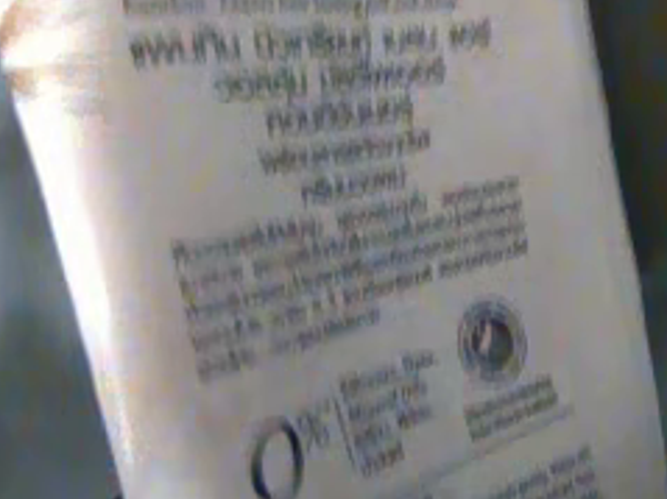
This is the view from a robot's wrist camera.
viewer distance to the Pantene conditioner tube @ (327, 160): 7.1cm
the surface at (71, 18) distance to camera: 6.4cm
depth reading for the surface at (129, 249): 6.5cm
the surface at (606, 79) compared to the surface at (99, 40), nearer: The surface at (99, 40)
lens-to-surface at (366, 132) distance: 7.3cm
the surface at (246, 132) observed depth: 6.8cm
